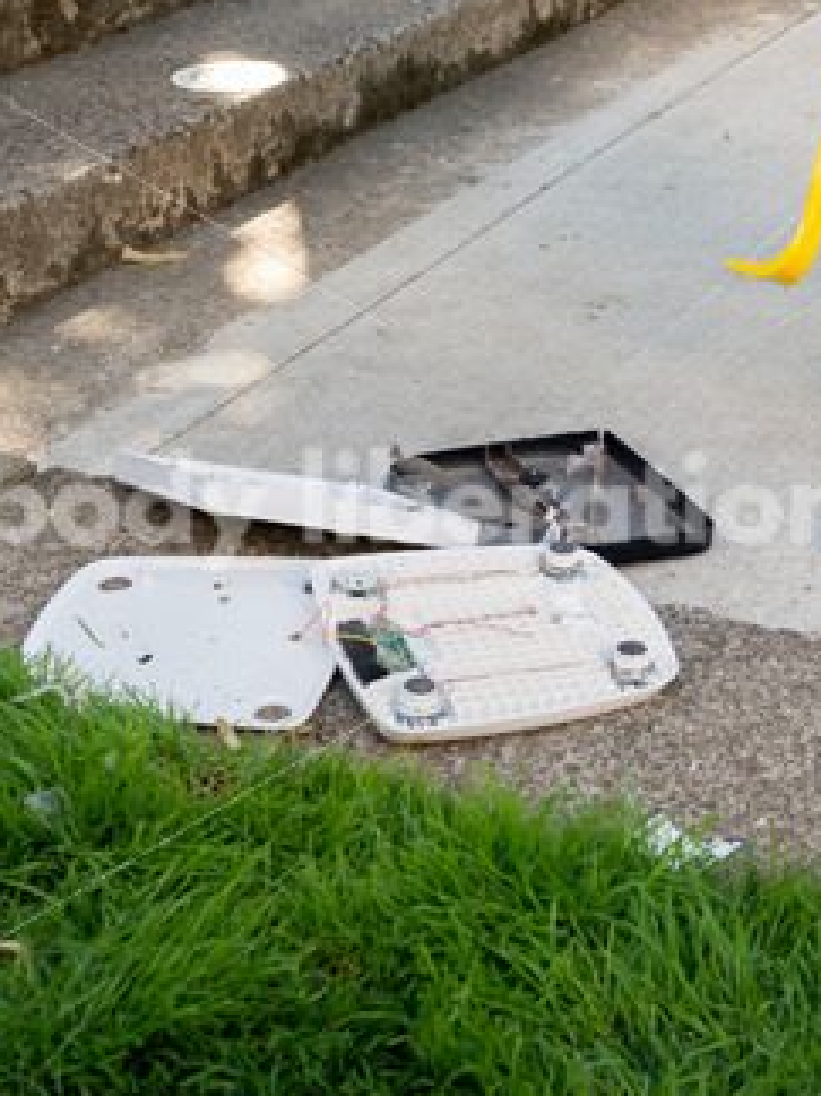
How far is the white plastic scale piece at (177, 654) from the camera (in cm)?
228.7
